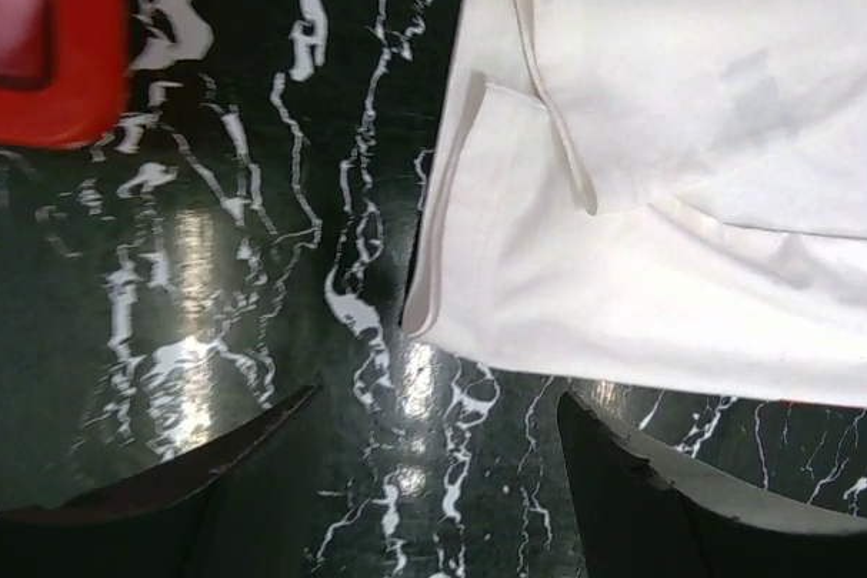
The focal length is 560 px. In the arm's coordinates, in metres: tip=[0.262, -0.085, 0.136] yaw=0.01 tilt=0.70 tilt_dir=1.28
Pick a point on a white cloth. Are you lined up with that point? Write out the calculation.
White cloth: at (723, 122)
Going straight down, the gripper lands at: (382, 322)
Error right in the picture ≈ 0.174 m
Error up in the picture ≈ 0.100 m
Picture right, in the arm's axes = (cos(yaw), sin(yaw)) = (cos(0.01), sin(0.01)) = (1.000, 0.010)
Picture up, in the arm's axes = (-sin(yaw), cos(yaw)) = (-0.010, 1.000)
Move = error right × picture right + error up × picture up = 0.174 × (1.000, 0.010) + 0.100 × (-0.010, 1.000) = (0.173, 0.102) m
Goal = tip + move = (0.262, -0.085) + (0.173, 0.102) = (0.435, 0.017) m
Distance to move = √(0.173² + 0.102²) = 0.201 m
Lined up (within 0.02 m)? 0.201 ≥ 0.02, so no
